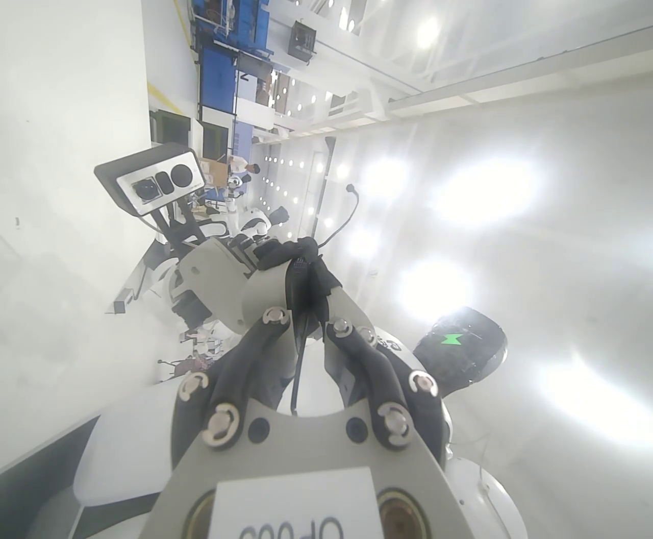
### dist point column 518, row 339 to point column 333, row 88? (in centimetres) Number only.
544.5

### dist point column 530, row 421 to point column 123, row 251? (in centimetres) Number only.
466.6

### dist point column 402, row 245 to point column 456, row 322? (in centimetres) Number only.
435.3

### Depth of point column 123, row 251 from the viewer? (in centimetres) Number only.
48.0

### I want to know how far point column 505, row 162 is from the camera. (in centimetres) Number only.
331.6

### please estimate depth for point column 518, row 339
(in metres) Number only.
3.146

